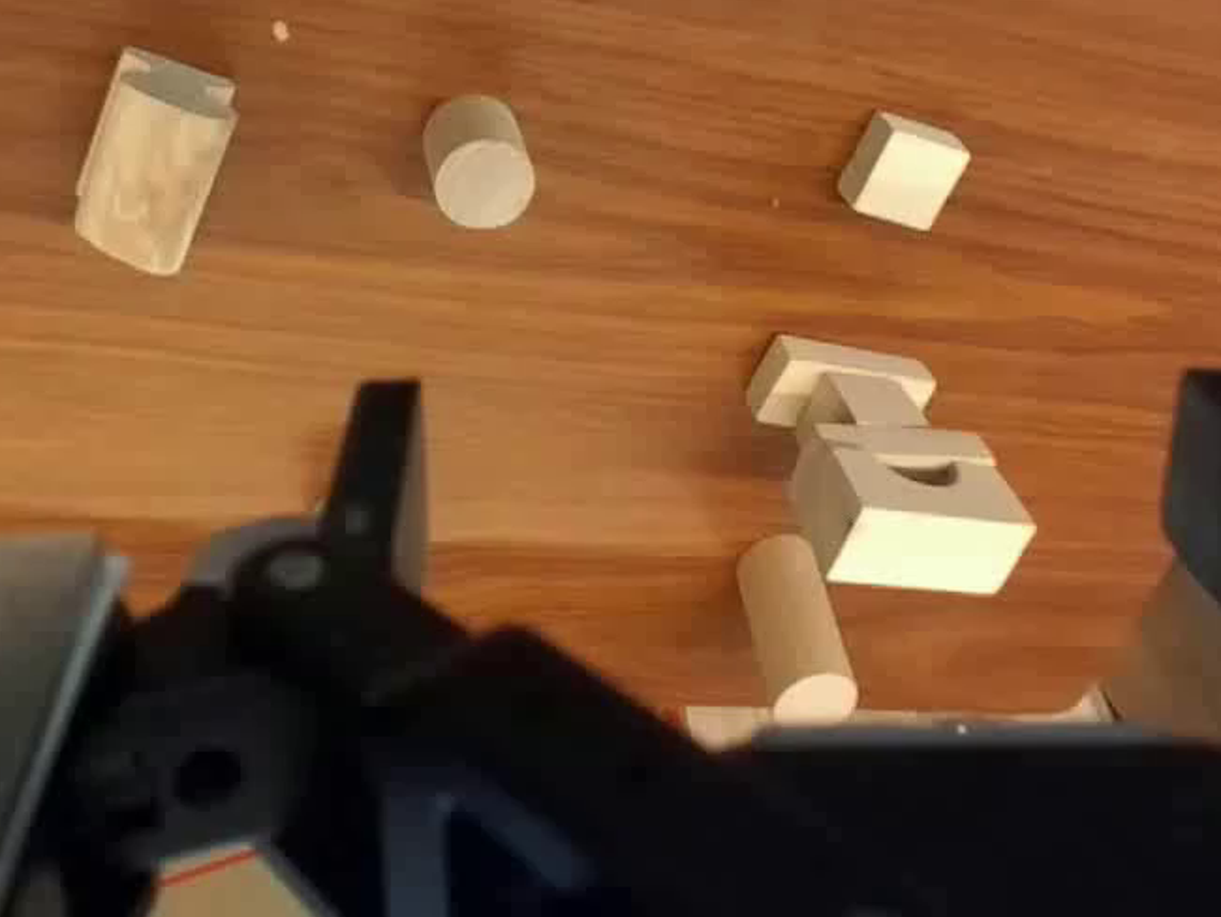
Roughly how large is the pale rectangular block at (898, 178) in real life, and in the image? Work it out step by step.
Physical span ≈ 3.2 cm
Opposite edges: (879, 216), (927, 124)
Span in the image = sqrt((927 - 879)^2 + (216 - 124)^2) = 104 px
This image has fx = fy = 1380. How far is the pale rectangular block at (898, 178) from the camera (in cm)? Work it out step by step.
Distance from the camera = focal length * physical span / span in the image = 1380 * 3.2 / 104 = 42.5 cm
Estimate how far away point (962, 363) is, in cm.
50.1
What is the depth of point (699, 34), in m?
0.408
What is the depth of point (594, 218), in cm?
43.6
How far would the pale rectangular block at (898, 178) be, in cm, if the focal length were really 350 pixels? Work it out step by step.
Distance from the camera = focal length * physical span / span in the image = 350 * 3.2 / 104 = 10.8 cm
